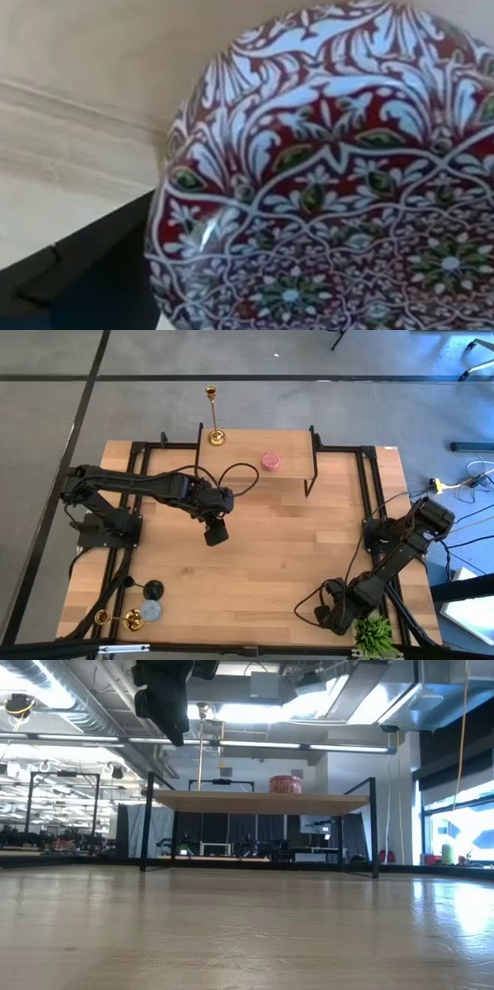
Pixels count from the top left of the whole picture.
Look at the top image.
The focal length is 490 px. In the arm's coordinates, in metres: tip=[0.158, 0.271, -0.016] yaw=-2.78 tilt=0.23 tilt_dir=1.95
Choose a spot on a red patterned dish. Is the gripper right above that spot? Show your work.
Red patterned dish: at (369, 196)
Going straight down, the gripper lands at: (331, 207)
Gap right in the image ~ 0.001 m
Gap up in the image ~ 0.033 m
Image right, in the arm's axes = (cos(yaw), sin(yaw)) = (cos(-2.78), sin(-2.78)) = (-0.935, -0.354)
Image up, in the arm's axes = (-sin(yaw), cos(yaw)) = (0.354, -0.935)
Move = gap right * image right + gap up * image up = 0.001 * (-0.935, -0.354) + 0.033 * (0.354, -0.935) = (0.011, -0.031) m
Goal = tip + move = (0.158, 0.271) + (0.011, -0.031) = (0.169, 0.240) m
Length of the move = sqrt(0.011**2 + (-0.031)**2) = 0.033 m
Lined up (within 0.02 m)? 0.033 >= 0.02, so no
